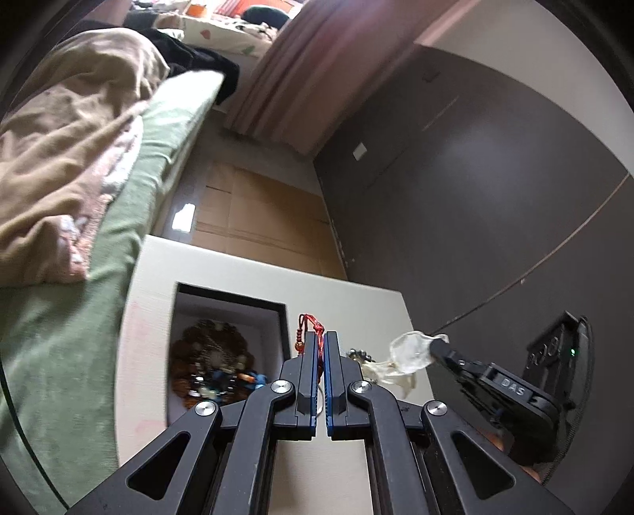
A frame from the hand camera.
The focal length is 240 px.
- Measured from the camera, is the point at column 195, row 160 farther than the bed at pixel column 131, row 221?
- Yes
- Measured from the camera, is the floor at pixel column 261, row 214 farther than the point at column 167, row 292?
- Yes
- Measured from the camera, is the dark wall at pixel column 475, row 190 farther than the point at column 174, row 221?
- No
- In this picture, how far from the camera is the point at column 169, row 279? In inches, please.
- 8.8 inches
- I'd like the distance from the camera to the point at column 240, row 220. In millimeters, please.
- 955 millimeters
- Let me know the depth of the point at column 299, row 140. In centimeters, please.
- 142.3 centimeters
